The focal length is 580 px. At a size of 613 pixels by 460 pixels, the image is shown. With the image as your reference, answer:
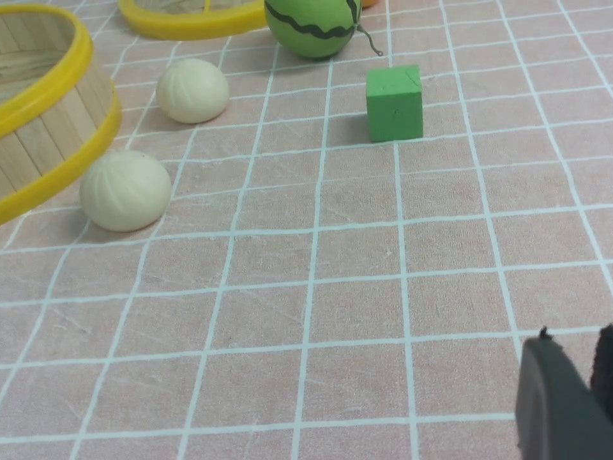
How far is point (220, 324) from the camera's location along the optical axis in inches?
11.62

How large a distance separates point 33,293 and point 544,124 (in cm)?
32.5

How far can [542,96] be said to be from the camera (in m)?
0.392

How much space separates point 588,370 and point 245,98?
32.4 cm

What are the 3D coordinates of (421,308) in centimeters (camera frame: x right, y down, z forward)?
(5.6, 3.8, 27.8)

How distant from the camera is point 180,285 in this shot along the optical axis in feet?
1.056

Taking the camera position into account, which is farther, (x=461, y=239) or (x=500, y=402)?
(x=461, y=239)

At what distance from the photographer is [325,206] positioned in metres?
0.346

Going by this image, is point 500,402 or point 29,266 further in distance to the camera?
point 29,266

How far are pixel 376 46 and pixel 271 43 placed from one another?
0.098m

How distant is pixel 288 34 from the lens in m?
0.456

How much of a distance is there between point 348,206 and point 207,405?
0.462 feet

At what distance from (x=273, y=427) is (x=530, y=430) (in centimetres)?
18.1

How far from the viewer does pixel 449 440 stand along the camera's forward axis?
22.8 centimetres

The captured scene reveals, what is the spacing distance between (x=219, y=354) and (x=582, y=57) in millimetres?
337

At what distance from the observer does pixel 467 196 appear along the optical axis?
1.086 feet

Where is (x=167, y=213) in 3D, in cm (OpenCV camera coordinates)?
(-8.7, -1.0, 37.1)

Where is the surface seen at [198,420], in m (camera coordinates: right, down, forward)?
(-0.047, 0.084, 0.257)

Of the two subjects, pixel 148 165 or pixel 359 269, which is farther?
pixel 148 165

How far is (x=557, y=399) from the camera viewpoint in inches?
3.31

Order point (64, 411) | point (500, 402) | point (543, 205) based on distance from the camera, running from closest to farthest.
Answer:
point (500, 402)
point (64, 411)
point (543, 205)

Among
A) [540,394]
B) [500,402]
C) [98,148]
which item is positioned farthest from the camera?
[98,148]

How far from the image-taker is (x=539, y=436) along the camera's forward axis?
0.257 ft
